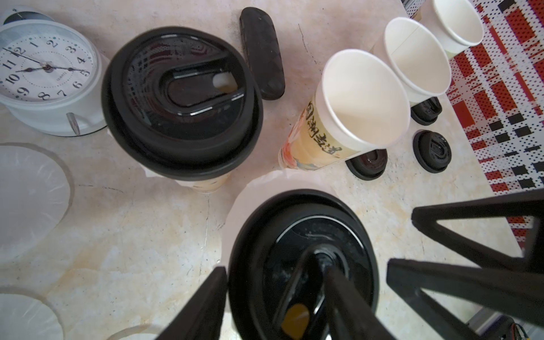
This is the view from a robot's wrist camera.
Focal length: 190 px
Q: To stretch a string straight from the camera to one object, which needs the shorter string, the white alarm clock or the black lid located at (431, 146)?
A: the white alarm clock
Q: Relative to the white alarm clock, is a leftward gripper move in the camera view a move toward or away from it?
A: toward
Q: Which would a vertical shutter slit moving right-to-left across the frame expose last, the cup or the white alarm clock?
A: the white alarm clock
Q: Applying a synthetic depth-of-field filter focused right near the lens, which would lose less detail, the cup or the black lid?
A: the cup
